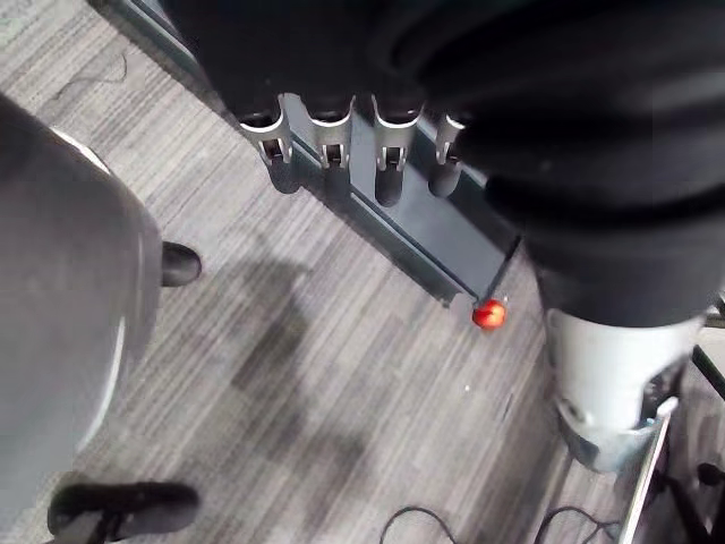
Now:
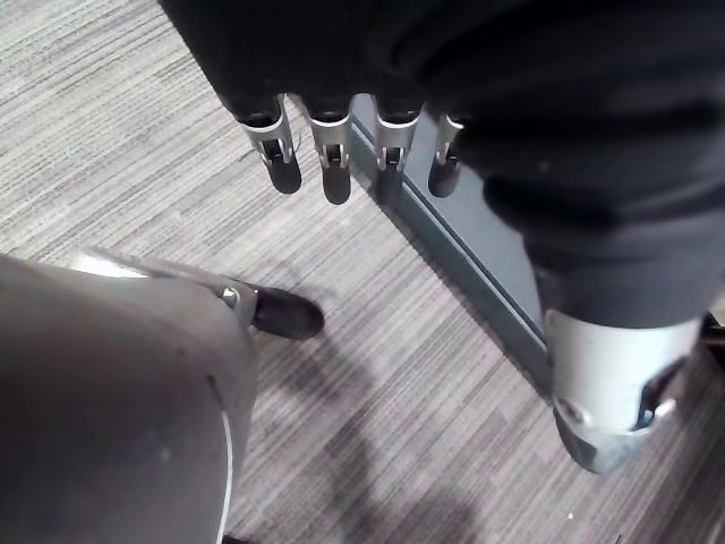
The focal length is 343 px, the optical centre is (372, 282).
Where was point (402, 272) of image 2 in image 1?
[279, 200]
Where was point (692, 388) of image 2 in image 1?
hidden
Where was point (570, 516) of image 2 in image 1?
[466, 388]
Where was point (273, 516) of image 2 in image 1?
[193, 453]
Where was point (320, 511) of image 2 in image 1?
[239, 438]
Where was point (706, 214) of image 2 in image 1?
on the gripper
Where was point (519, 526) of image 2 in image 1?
[425, 406]
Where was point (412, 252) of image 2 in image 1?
hidden
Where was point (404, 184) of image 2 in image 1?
hidden
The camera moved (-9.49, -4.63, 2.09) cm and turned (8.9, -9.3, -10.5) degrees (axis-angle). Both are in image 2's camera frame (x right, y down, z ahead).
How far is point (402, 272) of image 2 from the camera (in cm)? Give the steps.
Match in image 1: (279, 200)
Lens distortion: small
With the camera's turn undone = (279, 200) rotated by (-8.9, 9.3, 10.5) degrees = (349, 246)
Shift in x = 349 − 402 = -53 px
Pixels from centre = 349 − 372 = -23 px
Depth = (focal length × move right − pixels from centre × move ahead) ÷ shift = (343 × (-9.49) − (-23) × 2.09) ÷ (-53) = (-3255.07 − (-48.07)) ÷ (-53) = -3207 ÷ (-53) = 60.5 cm
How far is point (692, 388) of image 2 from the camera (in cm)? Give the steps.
Match in image 1: hidden, so can't triangulate
Depth ≈ 69.0 cm
